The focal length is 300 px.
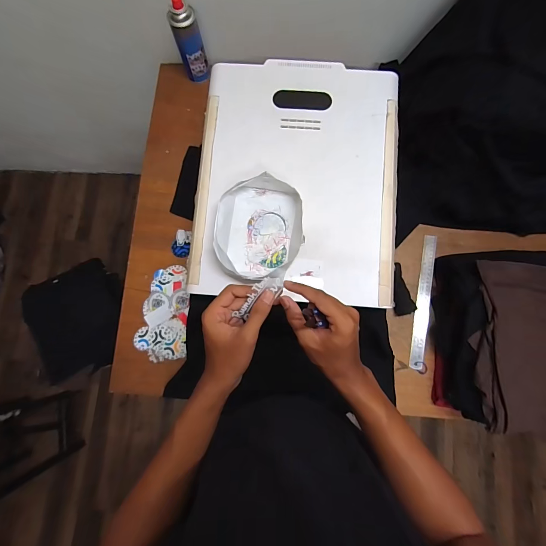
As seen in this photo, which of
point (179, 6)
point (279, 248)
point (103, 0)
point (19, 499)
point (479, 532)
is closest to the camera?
point (479, 532)

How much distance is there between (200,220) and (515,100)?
580 mm

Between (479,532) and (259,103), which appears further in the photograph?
(259,103)

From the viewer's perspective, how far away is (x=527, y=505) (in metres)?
1.346

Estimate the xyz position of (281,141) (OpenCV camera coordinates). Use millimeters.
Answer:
(18, -274, 621)

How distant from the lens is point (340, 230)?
0.592 m

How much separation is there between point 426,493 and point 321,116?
0.654m

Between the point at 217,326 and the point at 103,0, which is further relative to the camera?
the point at 103,0

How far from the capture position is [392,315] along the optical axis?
28.37 inches

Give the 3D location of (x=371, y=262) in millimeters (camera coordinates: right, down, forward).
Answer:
(191, -21, 578)

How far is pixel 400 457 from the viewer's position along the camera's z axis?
0.367 metres

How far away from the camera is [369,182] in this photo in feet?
1.964

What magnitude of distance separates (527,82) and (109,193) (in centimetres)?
180.7

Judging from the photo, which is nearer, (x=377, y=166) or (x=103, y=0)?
(x=377, y=166)

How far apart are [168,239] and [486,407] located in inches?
30.71

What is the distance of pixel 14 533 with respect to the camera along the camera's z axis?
1320 mm

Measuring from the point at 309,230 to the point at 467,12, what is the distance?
1.662 ft

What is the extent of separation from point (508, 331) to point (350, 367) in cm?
46.2

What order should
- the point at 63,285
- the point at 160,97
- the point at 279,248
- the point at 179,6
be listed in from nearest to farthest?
the point at 279,248
the point at 179,6
the point at 160,97
the point at 63,285

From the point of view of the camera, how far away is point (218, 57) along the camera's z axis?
34.35 inches

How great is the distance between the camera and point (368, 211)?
1.935 feet

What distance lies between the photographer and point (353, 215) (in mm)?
593

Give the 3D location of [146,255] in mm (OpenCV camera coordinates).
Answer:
(-316, -43, 748)
